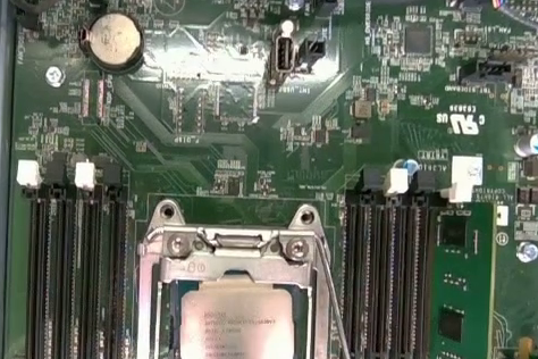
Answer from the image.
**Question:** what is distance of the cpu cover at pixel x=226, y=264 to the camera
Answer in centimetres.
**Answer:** 17.3 cm

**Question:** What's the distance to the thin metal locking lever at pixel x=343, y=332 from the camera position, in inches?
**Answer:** 7.0 in

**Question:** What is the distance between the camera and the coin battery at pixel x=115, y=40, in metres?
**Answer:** 0.173 m

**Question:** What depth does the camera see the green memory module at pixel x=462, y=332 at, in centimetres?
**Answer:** 16.0 cm

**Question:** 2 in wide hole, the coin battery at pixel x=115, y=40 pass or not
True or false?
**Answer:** true

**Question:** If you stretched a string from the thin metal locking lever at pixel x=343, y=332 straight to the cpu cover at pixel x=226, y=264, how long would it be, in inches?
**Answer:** 2.2 in

